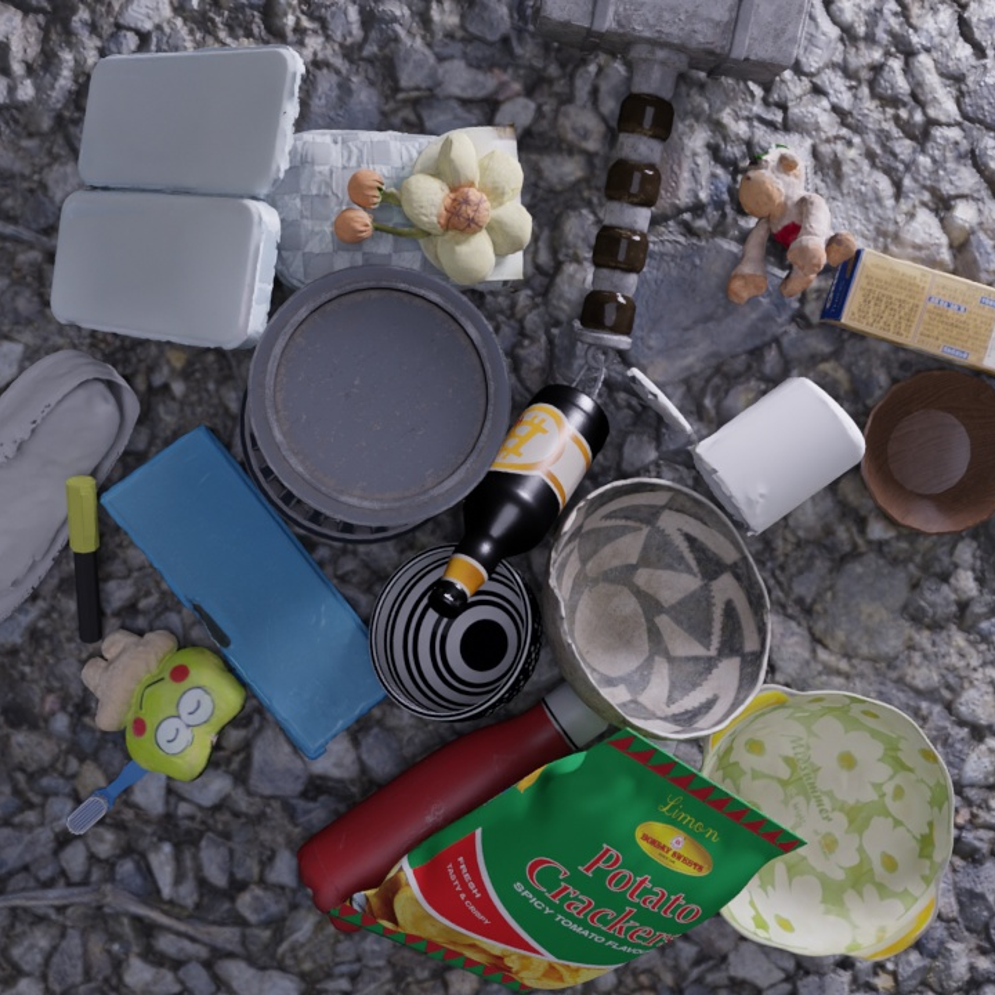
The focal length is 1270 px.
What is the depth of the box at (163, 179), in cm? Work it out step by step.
Edges: (201, 50), (159, 341)
Physical size across the view ≈ 18.7 cm
Size in the image = √((201 − 159)² + (341 − 50)²) = 294 px
Distance from the camera = focal length × physical size / size in the image = 1270 × 18.7 / 294 = 80.8 cm
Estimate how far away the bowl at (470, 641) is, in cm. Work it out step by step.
Edges: (450, 547), (450, 722)
Physical size across the view ≈ 12.1 cm
Size in the image = 722 − 547 = 175 px
Distance from the camera = focal length × physical size / size in the image = 1270 × 12.1 / 175 = 87.8 cm
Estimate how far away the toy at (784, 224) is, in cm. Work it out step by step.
Edges: (787, 147), (787, 297)
Physical size across the view ≈ 10.2 cm
Size in the image = 297 − 147 = 150 px
Distance from the camera = focal length × physical size / size in the image = 1270 × 10.2 / 150 = 86.4 cm
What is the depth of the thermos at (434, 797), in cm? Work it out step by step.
Edges: (303, 885), (582, 698)
Physical size across the view ≈ 23.4 cm
Size in the image = √((582 − 303)² + (885 − 698)²) = 336 px
Distance from the camera = focal length × physical size / size in the image = 1270 × 23.4 / 336 = 88.4 cm
